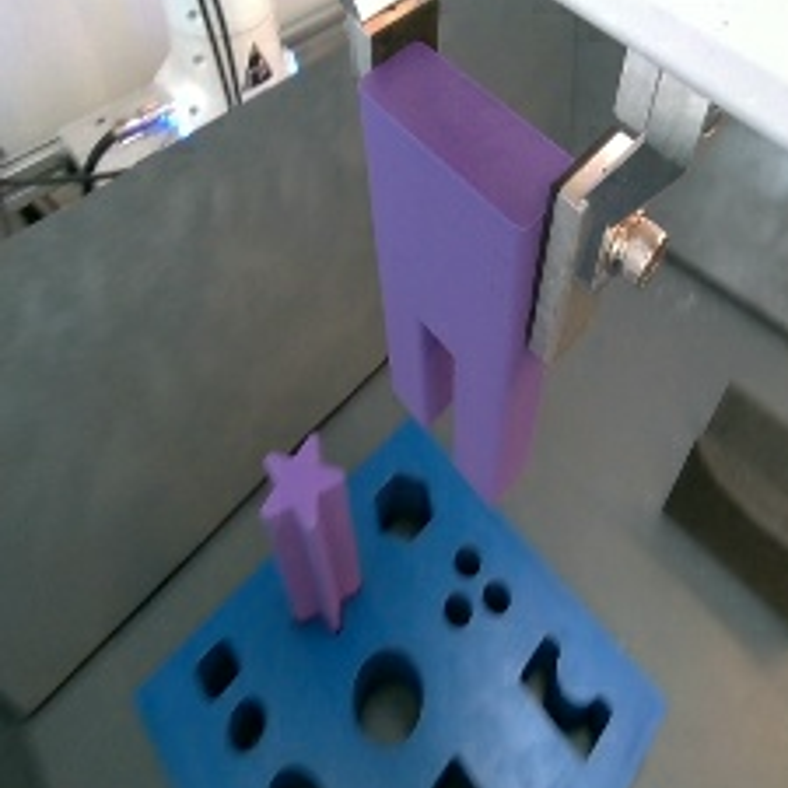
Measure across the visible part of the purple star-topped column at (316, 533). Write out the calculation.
True size ≈ 4.3 cm
Edge pixels: (275, 539), (351, 528)
Apparent size = √((351 - 275)² + (539 - 528)²) = 77 px
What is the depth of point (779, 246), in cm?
55.7
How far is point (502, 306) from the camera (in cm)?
13.0
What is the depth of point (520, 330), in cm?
13.8
